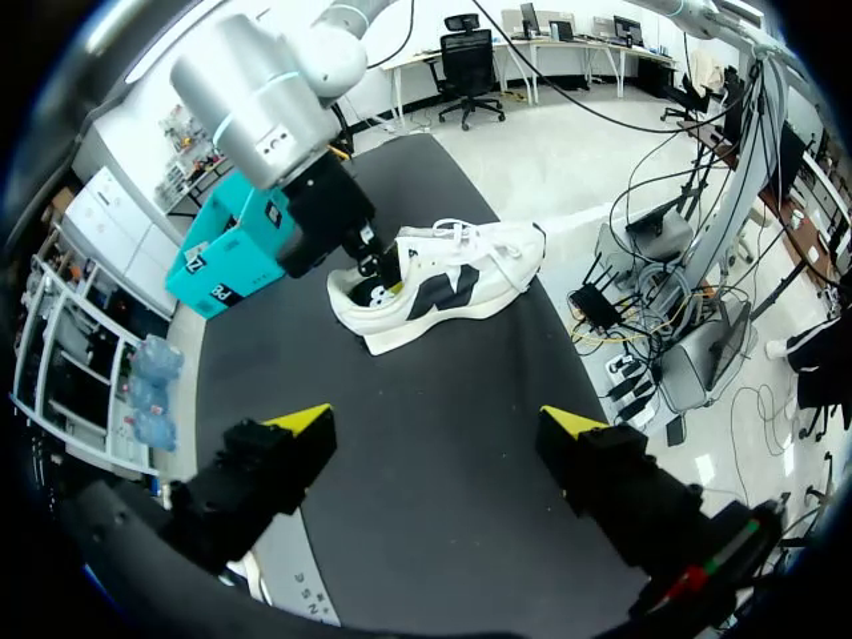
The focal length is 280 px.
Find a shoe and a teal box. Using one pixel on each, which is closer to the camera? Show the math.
Shoe: pixel (462, 269), depth ≈ 32.5 cm
Teal box: pixel (244, 222), depth ≈ 40.0 cm
Compare the depths: 32.5 < 40.0
Closer to the camera: shoe
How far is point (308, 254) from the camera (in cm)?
24.2
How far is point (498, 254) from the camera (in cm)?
32.9
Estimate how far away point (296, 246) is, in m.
0.236
